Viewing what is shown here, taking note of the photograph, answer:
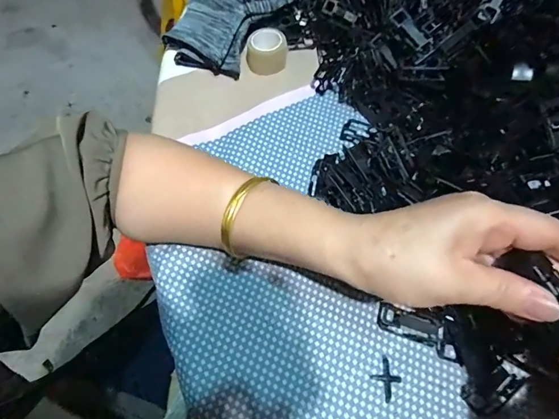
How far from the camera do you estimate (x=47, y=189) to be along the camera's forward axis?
9.29 inches

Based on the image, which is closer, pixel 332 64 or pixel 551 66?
pixel 551 66

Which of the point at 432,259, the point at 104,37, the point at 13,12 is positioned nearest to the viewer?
the point at 432,259

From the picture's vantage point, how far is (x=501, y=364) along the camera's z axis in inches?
11.29

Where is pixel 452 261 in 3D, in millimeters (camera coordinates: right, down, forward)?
(84, 25, 204)

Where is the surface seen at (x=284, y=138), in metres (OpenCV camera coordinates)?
(0.004, -0.063, 0.359)

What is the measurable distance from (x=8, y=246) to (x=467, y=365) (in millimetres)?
300

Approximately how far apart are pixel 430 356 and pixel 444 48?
9.47 inches

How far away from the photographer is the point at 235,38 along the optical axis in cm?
38.0

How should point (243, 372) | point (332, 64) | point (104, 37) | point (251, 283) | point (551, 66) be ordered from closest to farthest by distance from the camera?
point (243, 372), point (251, 283), point (551, 66), point (332, 64), point (104, 37)

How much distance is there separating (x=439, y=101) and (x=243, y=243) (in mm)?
225

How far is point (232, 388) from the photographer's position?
26.1 centimetres

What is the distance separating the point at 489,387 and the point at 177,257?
0.764 feet

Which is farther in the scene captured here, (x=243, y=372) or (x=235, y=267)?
(x=235, y=267)

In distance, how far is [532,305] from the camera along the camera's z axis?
0.205 metres

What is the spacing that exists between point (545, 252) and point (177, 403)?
0.334 meters

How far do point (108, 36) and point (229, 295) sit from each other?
4.968 feet

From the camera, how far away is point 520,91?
341 millimetres

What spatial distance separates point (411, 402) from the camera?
27.1 cm

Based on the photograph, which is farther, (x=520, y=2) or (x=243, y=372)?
(x=520, y=2)

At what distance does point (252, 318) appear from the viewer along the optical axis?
0.283 m

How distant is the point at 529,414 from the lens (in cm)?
27.4

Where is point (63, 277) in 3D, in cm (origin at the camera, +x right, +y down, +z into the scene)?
(-12.9, 4.1, 22.8)
